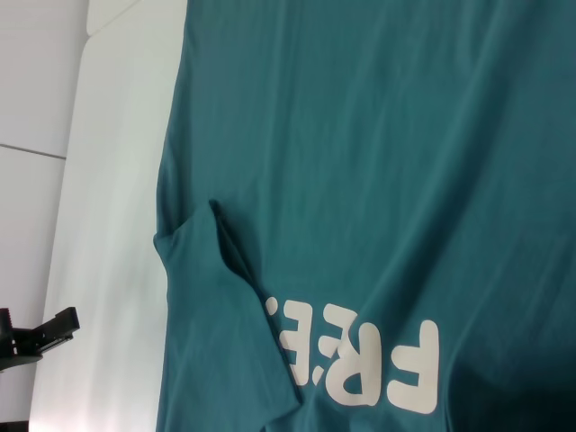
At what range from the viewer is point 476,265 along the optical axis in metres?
0.268

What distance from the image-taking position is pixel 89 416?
24.33 inches

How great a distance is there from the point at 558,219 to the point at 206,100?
1.152 feet

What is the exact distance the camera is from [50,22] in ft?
2.912

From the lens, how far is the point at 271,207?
40.9cm

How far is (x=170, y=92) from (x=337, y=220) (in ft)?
1.034

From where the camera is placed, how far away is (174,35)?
59.8 centimetres

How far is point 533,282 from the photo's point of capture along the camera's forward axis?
247 mm

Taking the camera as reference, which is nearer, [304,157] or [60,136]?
[304,157]

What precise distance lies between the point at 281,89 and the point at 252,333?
186 mm

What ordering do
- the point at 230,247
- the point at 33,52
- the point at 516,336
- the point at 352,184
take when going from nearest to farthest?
the point at 516,336
the point at 352,184
the point at 230,247
the point at 33,52

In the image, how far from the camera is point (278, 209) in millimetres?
402

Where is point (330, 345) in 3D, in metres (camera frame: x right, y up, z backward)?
(0.024, -0.078, -0.340)

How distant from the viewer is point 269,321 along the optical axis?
39.2 cm

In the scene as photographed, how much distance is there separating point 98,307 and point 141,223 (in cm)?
13.5

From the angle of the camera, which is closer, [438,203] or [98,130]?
[438,203]

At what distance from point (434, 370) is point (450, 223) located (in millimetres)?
75

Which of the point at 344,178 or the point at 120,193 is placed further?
the point at 120,193

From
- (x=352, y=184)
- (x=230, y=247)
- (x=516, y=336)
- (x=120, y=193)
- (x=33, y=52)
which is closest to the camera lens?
(x=516, y=336)

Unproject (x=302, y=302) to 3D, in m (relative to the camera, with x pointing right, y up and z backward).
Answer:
(0.007, -0.057, -0.368)

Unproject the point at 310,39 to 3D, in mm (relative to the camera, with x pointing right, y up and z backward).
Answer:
(13, 132, -401)

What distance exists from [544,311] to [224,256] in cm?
26.1

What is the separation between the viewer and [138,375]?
539 mm
